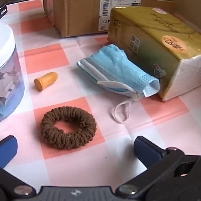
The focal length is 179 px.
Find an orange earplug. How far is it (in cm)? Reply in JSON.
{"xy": [45, 80], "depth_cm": 18.9}
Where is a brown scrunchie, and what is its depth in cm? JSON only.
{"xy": [68, 127], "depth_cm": 16.3}
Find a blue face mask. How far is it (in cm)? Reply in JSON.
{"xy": [117, 69], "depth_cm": 17.2}
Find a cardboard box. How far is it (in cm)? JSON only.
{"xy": [77, 13], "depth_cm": 23.6}
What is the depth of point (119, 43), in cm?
23.1
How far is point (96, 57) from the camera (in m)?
0.192
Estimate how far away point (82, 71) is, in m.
0.209
